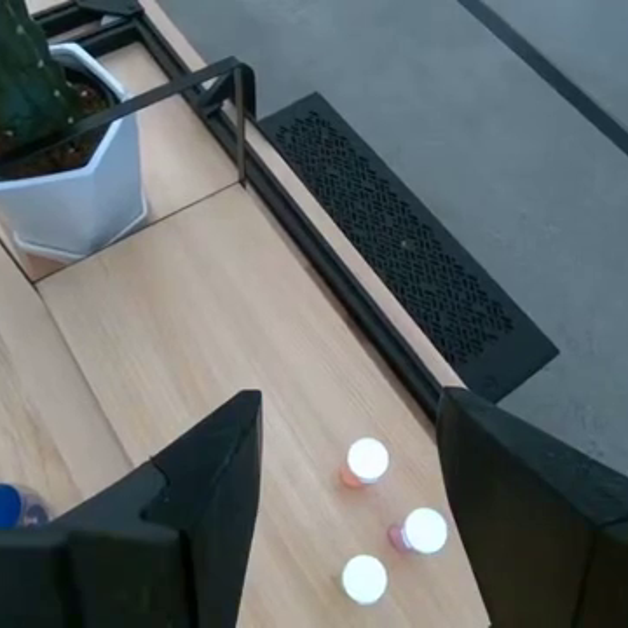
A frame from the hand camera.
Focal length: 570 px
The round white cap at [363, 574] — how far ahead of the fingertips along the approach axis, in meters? 0.162m
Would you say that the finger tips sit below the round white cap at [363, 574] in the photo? No
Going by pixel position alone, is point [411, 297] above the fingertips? Yes
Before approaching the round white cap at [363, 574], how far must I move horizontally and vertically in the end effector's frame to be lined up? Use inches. Right: 1.2in, down: 8.0in
